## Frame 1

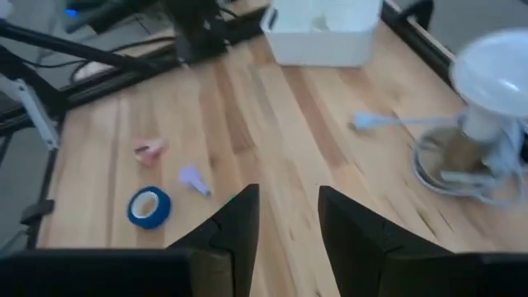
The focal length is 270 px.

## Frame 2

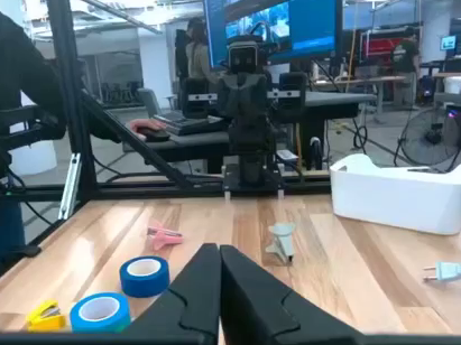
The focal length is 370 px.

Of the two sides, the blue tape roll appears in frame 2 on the left.
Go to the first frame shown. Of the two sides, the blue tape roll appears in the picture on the left.
